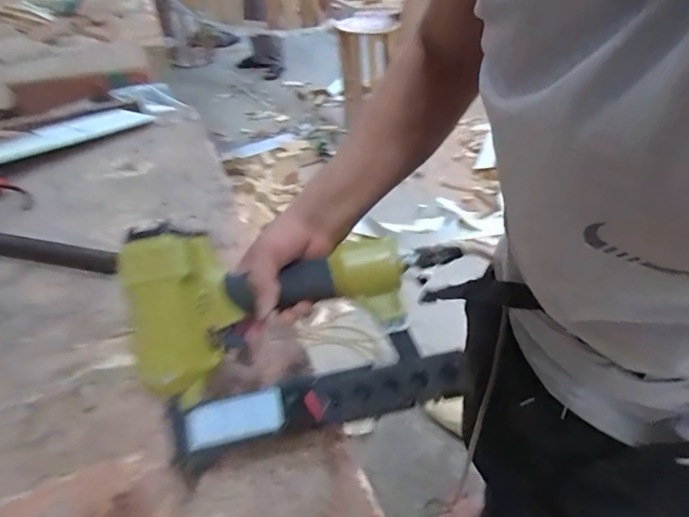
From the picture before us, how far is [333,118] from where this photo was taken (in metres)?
2.51

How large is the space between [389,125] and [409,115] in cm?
2.2

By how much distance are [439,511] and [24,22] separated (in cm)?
168.6

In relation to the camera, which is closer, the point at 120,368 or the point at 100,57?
the point at 120,368

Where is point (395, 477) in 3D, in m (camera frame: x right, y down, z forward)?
(0.131, 0.549, 1.102)

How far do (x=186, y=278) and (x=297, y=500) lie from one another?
0.22m

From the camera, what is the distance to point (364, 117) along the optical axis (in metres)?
0.43

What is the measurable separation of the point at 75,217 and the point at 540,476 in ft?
2.43

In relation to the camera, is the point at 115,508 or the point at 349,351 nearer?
the point at 115,508

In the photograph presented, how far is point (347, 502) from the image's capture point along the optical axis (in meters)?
0.40

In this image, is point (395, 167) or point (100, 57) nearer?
point (395, 167)

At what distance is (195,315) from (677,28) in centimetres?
40.5

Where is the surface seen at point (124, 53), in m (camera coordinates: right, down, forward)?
(-0.633, -0.595, 1.303)

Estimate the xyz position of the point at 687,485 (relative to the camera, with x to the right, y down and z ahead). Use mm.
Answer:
(314, 208, 383)

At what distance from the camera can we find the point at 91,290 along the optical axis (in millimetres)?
588

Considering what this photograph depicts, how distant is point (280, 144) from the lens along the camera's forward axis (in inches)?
91.93

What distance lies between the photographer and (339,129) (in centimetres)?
244.2

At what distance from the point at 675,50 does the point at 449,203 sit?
1.75 metres

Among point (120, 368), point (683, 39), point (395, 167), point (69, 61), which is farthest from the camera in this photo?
point (69, 61)

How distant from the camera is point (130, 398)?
0.48 metres

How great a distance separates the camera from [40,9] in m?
1.25

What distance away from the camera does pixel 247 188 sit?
1646 millimetres

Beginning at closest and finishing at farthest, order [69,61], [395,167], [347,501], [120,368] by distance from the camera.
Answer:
[347,501] < [395,167] < [120,368] < [69,61]
